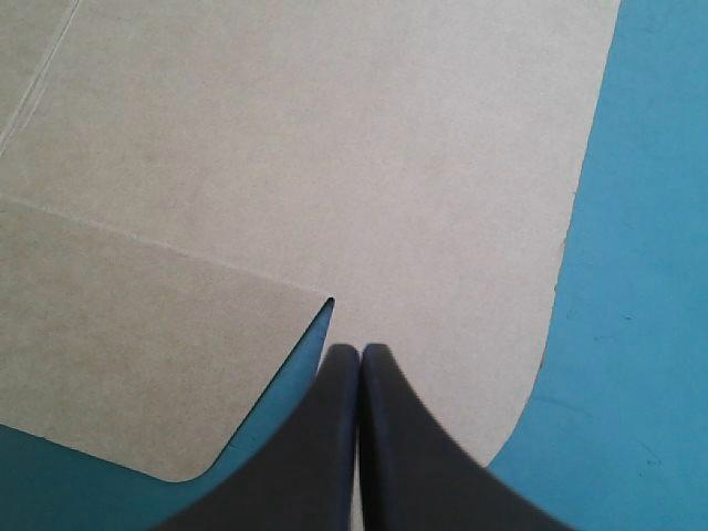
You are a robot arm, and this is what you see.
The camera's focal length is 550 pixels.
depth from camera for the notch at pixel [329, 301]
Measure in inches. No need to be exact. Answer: The camera is 10 in from the notch at pixel [329, 301].
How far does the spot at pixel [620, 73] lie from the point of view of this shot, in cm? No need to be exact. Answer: 29 cm from the camera.
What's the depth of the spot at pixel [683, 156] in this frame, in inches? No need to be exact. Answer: I'd say 11 in.
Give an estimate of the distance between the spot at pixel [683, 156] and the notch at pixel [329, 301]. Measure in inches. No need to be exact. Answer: Roughly 8 in.
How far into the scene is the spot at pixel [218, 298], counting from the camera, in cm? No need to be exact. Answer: The camera is 26 cm from the spot at pixel [218, 298].
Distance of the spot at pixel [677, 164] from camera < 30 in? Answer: yep
